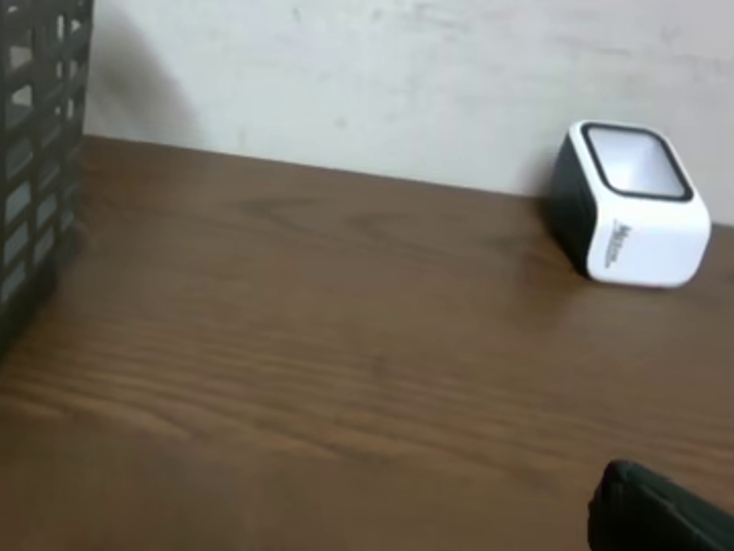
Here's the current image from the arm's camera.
<question>the spot at [718, 379] or the spot at [586, 238] nearer to camera</question>
<answer>spot at [718, 379]</answer>
<question>How far away from the viewer does the spot at [631, 94] sit (cm)?</question>
<answer>60.4</answer>
<question>I want to know how far the spot at [545, 192] is from the camera. Use cm.</question>
<answer>64.8</answer>
<question>Which is at a greater distance from the camera, the spot at [35, 275] or the spot at [529, 210]?</question>
<answer>spot at [529, 210]</answer>
<question>Give the 3D distance separating the spot at [171, 417] and the spot at [35, 275]. Use cm.</question>
<answer>11.2</answer>
<question>How far back from the lens is the spot at [171, 417] (cm)?</question>
<answer>32.2</answer>
